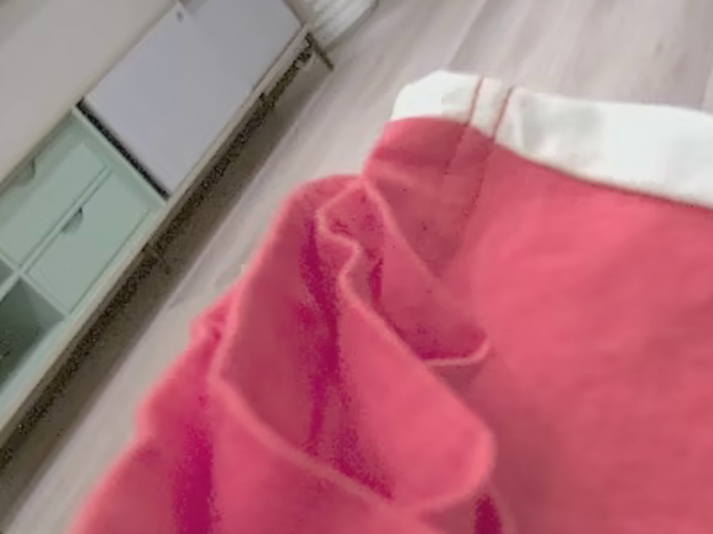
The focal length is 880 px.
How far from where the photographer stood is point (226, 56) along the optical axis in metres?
2.69

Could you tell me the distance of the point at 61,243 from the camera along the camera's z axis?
7.002 ft

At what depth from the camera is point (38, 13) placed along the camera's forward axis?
107.35 inches

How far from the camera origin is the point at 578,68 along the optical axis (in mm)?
1600

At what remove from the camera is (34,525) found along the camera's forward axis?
67.32 inches

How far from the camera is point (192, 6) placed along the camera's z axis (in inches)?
104.74

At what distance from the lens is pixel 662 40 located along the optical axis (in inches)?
57.04

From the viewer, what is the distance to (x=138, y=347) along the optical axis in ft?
7.18
